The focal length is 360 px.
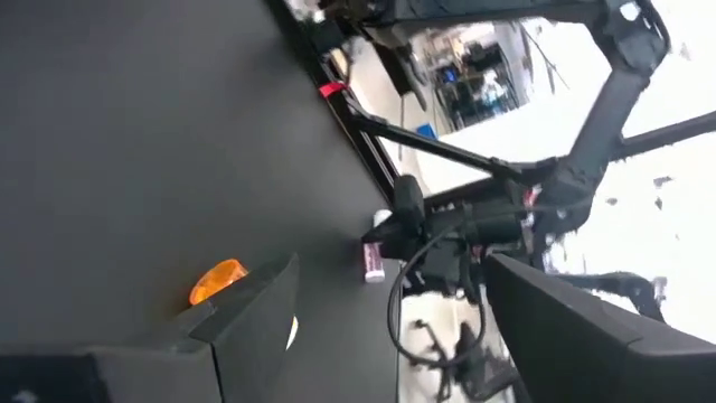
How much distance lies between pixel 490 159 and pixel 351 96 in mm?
258

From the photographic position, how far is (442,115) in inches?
197.47

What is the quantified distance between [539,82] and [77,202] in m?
5.103

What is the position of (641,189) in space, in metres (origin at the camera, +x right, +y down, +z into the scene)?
(2.857, -0.156, 3.654)

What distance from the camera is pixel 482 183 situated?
0.653 meters

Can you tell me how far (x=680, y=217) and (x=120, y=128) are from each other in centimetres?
443.7

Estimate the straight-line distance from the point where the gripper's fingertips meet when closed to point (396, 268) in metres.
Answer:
0.515

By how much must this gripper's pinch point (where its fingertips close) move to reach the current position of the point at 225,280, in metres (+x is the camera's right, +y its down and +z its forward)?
(-0.102, 0.032, 0.135)

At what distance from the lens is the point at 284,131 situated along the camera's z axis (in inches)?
16.40

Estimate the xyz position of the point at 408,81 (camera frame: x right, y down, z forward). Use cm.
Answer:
(12.8, -33.1, 96.8)

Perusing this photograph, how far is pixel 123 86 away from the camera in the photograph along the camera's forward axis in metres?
0.244

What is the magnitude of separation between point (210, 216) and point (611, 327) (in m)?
0.272

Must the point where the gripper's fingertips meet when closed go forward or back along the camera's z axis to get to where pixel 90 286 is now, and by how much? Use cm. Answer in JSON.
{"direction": "forward", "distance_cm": 8.2}

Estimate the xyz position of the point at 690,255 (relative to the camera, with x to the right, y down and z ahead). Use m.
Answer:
(2.985, 0.460, 3.247)

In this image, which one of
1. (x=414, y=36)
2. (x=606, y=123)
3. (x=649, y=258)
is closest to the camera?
(x=606, y=123)

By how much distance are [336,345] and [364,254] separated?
0.153 metres

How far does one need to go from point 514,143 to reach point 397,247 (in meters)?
3.884

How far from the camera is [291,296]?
9.8 centimetres

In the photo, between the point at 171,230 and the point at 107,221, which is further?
the point at 171,230

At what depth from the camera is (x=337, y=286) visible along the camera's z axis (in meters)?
0.422

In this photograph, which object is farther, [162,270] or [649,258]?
[649,258]

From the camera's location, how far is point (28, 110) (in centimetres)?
18.9

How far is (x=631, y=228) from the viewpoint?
143.71 inches

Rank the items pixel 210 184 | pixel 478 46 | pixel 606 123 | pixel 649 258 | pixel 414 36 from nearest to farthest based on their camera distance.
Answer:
pixel 210 184 < pixel 606 123 < pixel 414 36 < pixel 649 258 < pixel 478 46

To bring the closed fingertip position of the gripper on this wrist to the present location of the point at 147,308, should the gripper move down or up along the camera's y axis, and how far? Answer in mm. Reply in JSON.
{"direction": "down", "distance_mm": 43}

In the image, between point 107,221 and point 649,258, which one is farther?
point 649,258

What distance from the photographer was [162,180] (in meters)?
0.251
